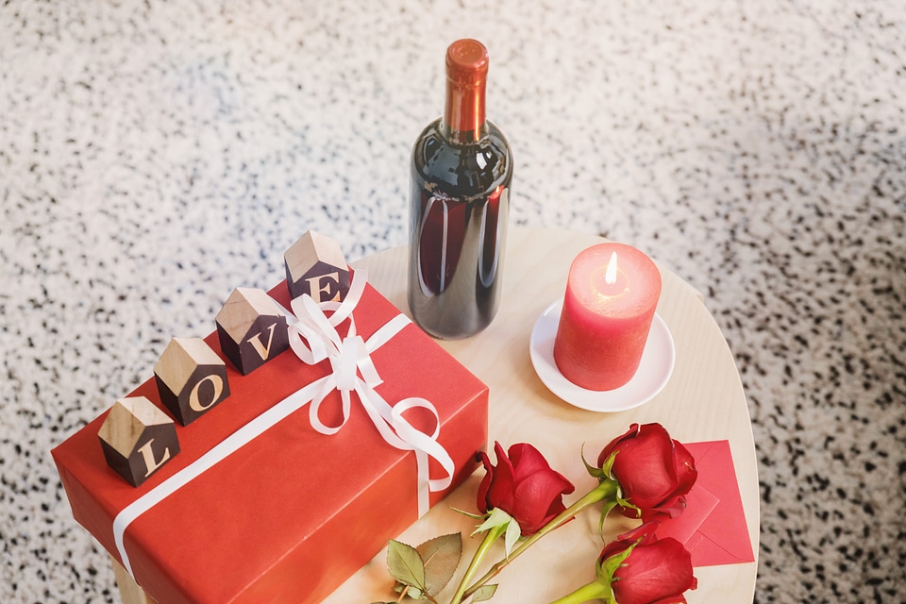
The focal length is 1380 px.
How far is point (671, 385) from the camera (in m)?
1.13
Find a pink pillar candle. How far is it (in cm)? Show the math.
Position in the image: (605, 315)
Edge pixels: (586, 389), (624, 245)
Span in pixels = √((624 - 586)² + (389 - 245)²) = 149 px
Physical span ≈ 11.3 cm
Depth = focal length · physical span / span in pixels = 1380 · 11.3 / 149 = 104.7 cm
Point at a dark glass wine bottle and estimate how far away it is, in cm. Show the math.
Position in the image: (460, 207)
Edge pixels: (451, 337), (468, 40)
Span in pixels = √((468 - 451)² + (337 - 40)²) = 297 px
Physical span ≈ 22.4 cm
Depth = focal length · physical span / span in pixels = 1380 · 22.4 / 297 = 104.1 cm
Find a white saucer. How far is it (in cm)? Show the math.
Position in the image: (608, 398)
Edge pixels: (532, 357), (668, 376)
Span in pixels = √((668 - 532)² + (376 - 357)²) = 137 px
Physical span ≈ 11.1 cm
Depth = focal length · physical span / span in pixels = 1380 · 11.1 / 137 = 111.8 cm
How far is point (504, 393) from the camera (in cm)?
112.4
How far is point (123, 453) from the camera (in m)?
0.93
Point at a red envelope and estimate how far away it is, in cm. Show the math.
Position in the image: (713, 511)
Edge pixels: (711, 441), (713, 565)
Span in pixels = √((713 - 711)² + (565 - 441)²) = 124 px
Physical span ≈ 9.5 cm
Depth = focal length · physical span / span in pixels = 1380 · 9.5 / 124 = 105.7 cm
